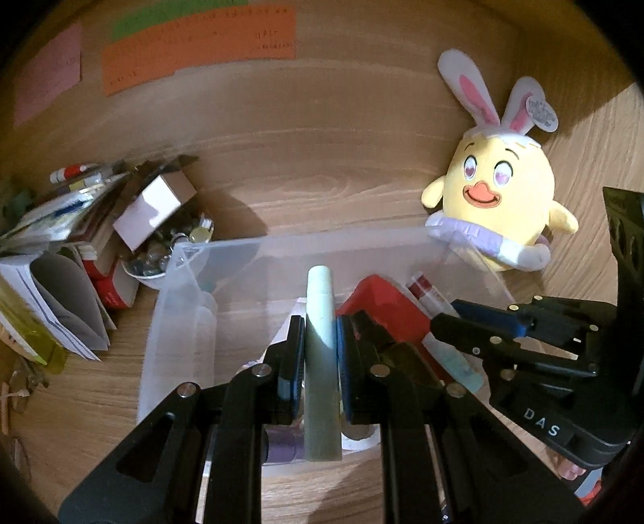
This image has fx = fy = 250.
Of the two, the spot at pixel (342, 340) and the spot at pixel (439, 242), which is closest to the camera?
the spot at pixel (342, 340)
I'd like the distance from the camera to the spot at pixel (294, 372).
7.8 centimetres
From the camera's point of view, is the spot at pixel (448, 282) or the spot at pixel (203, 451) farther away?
the spot at pixel (448, 282)
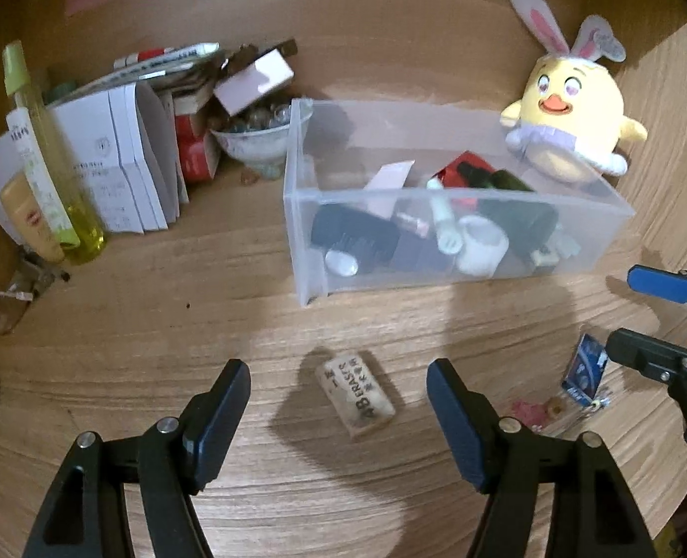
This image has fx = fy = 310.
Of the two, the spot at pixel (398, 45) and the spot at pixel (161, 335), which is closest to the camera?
the spot at pixel (161, 335)
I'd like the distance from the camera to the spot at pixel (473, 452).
6.6 centimetres
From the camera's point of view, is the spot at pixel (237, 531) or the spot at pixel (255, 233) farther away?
the spot at pixel (255, 233)
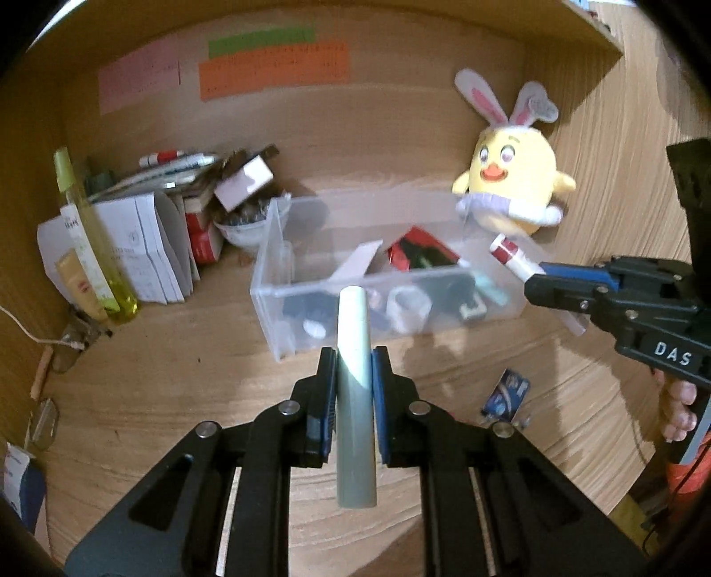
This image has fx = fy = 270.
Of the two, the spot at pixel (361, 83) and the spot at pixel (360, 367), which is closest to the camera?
the spot at pixel (360, 367)
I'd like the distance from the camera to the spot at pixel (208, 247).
29.7 centimetres
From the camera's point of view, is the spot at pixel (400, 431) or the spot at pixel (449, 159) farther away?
the spot at pixel (449, 159)
